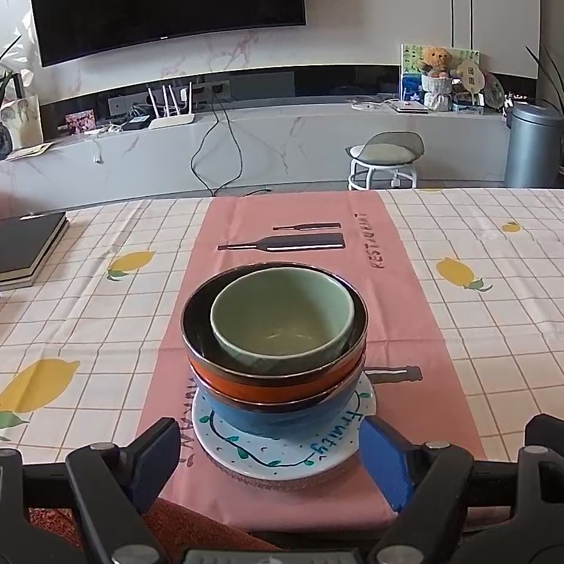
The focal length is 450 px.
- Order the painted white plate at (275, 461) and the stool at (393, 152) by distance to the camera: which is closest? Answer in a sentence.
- Of the painted white plate at (275, 461) and the stool at (393, 152), nearest the camera position is the painted white plate.
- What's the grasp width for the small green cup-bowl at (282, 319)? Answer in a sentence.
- The small green cup-bowl at (282, 319) has a width of 0.099 meters.
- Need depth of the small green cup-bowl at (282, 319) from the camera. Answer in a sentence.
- The photo places the small green cup-bowl at (282, 319) at a depth of 0.347 meters.
